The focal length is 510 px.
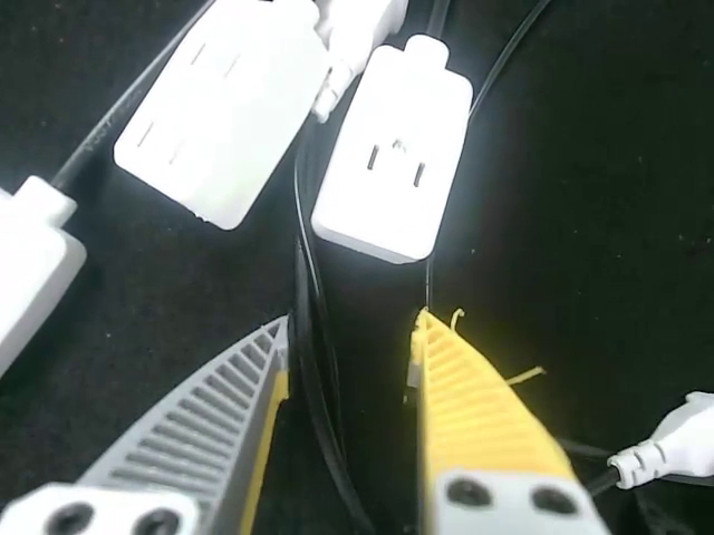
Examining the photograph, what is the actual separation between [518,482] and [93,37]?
14.5 cm

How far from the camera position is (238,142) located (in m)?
0.117

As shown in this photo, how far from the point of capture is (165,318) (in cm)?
13.6

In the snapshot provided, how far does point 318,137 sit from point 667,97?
11.5 cm

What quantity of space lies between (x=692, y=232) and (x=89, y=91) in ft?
0.601

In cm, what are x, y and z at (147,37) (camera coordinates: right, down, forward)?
(-5.3, -6.1, 13.9)

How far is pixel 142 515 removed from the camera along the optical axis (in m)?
0.069

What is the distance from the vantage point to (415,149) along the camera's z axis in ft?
0.416

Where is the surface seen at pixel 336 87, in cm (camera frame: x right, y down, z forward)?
(-0.2, -4.4, 12.8)

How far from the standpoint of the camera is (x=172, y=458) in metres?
0.084

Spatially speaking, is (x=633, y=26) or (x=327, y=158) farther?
(x=633, y=26)

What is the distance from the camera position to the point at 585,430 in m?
0.152

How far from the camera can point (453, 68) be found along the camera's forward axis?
150 mm

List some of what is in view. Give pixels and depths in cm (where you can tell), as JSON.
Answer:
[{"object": "white rectangular plastic outlet socket", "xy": [391, 152], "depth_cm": 12.6}, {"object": "twin socket", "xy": [228, 107], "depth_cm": 11.7}, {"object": "thin black cord", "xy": [315, 389]}]

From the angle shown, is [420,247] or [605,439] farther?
[605,439]

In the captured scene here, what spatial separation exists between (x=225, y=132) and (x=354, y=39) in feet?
0.134

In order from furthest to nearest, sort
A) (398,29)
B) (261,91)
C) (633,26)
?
(633,26) → (398,29) → (261,91)

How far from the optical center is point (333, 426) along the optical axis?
0.456 feet
